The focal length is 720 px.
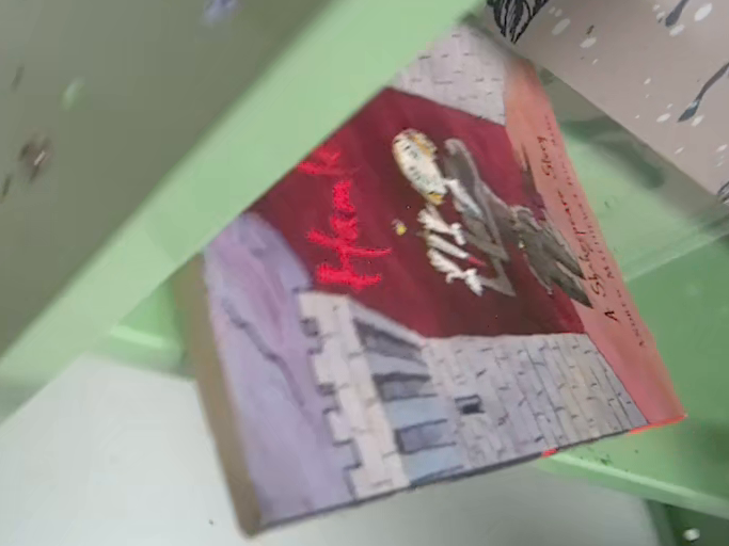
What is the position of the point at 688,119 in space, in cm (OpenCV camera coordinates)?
(29.6, -13.8, 78.4)

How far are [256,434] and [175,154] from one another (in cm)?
5.3

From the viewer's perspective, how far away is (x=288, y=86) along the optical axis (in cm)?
7.7

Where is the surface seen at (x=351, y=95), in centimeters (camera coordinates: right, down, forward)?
(-0.2, -1.8, 8.0)

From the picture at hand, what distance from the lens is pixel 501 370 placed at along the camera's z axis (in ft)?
0.640

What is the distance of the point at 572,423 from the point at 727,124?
2.261 feet

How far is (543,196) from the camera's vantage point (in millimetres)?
261

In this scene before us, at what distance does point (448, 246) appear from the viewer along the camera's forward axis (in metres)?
0.200

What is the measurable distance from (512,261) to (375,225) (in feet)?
0.203

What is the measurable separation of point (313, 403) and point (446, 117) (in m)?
0.118

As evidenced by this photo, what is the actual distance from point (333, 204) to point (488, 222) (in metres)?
0.069

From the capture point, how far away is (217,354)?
0.403ft

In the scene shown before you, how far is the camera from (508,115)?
0.265 meters

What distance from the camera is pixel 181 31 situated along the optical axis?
93mm

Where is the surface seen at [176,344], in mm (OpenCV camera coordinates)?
(-35, 12, 128)

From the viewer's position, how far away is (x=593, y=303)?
255 millimetres

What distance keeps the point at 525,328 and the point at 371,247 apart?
0.062 m

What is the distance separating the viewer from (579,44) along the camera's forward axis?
65.1 cm
